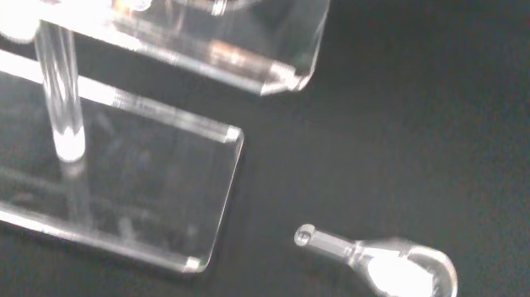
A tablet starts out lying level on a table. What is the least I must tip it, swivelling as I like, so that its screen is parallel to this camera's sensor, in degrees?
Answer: 29
